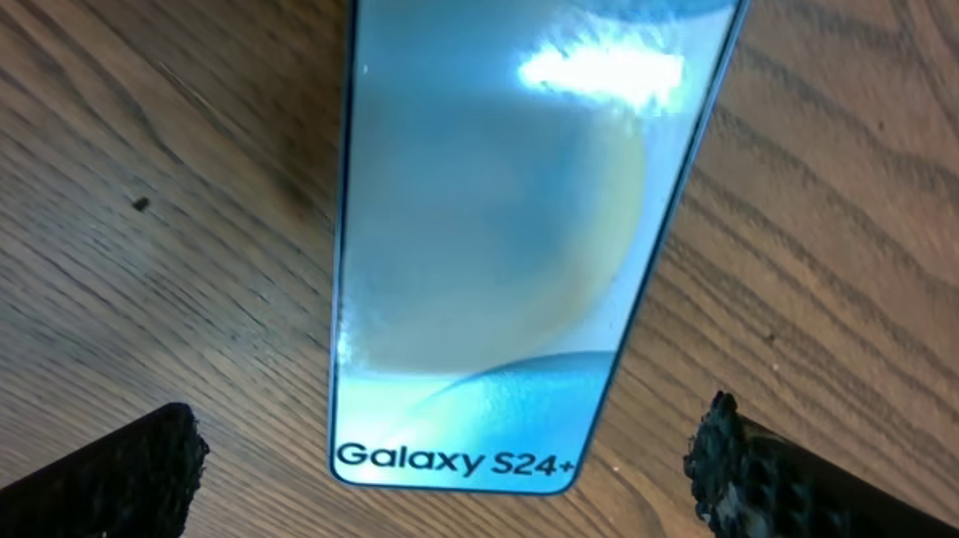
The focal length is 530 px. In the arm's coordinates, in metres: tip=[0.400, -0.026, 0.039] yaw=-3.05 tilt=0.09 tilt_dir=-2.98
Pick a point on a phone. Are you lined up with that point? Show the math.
Phone: at (539, 63)
Going straight down, the gripper lands at: (438, 320)
Gap right in the picture ≈ 0.021 m
Gap up in the picture ≈ 0.059 m
Picture right, in the arm's axes = (cos(yaw), sin(yaw)) = (cos(-3.05), sin(-3.05)) = (-0.996, -0.091)
Picture up, in the arm's axes = (-sin(yaw), cos(yaw)) = (0.091, -0.996)
Move = gap right · picture right + gap up · picture up = 0.021 · (-0.996, -0.091) + 0.059 · (0.091, -0.996) = (-0.016, -0.061) m
Target = tip + move = (0.400, -0.026) + (-0.016, -0.061) = (0.384, -0.087) m
Distance to move = √((-0.016)² + (-0.061)²) = 0.063 m
Lined up (within 0.02 m)? 0.063 ≥ 0.02, so no
